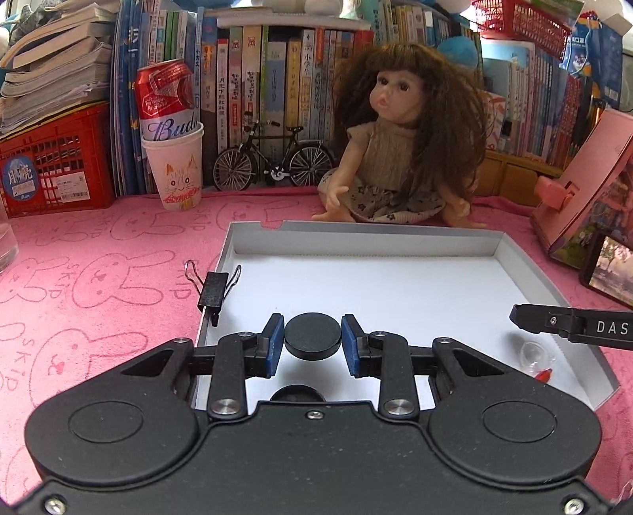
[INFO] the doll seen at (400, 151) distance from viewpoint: 31.8 cm
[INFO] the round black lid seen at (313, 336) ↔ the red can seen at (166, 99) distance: 27.4 cm
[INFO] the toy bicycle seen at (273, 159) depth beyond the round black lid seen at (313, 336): 24.0 cm
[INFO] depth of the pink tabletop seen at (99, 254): 25.3 cm
